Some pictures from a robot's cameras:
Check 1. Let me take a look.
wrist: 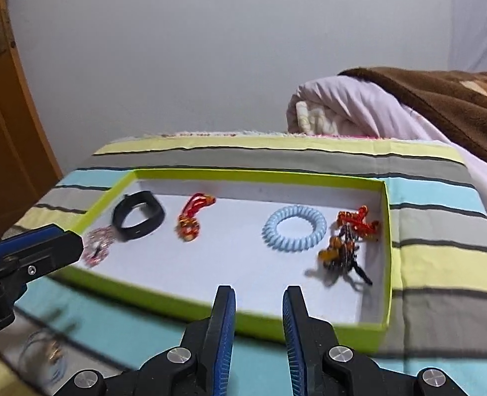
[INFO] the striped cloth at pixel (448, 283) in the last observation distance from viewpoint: 18.4 cm.
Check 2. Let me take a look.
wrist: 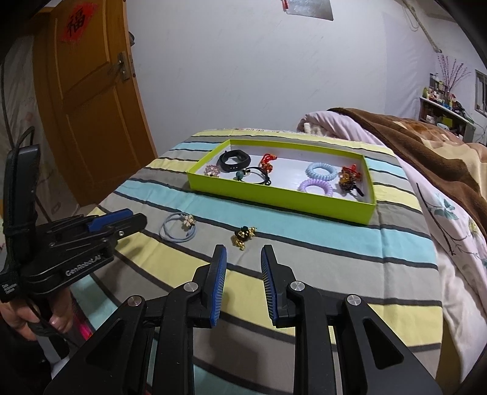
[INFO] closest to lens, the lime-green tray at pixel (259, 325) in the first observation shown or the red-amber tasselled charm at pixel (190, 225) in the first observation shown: The lime-green tray.
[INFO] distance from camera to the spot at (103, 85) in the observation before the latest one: 114.7 cm.
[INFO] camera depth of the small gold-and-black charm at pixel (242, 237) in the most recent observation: 21.1 cm.
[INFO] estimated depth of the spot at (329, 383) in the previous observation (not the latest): 6.7 cm.
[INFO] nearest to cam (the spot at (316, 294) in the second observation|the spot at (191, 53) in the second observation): The spot at (316, 294) in the second observation.
